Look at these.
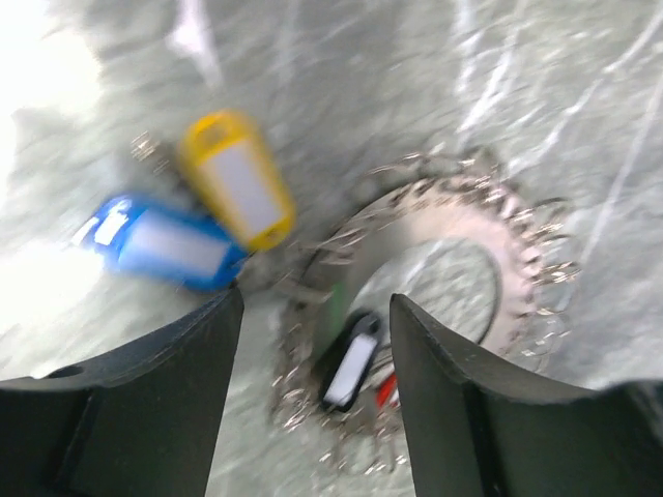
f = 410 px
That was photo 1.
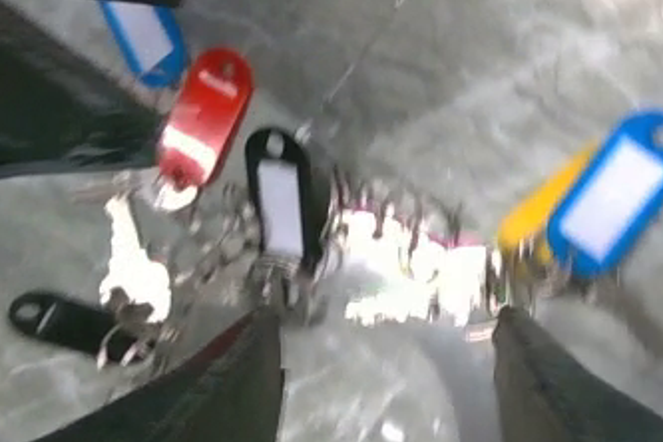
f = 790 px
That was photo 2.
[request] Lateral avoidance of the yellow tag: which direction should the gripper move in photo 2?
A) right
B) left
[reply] B
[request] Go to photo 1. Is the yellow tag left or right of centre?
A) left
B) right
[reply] A
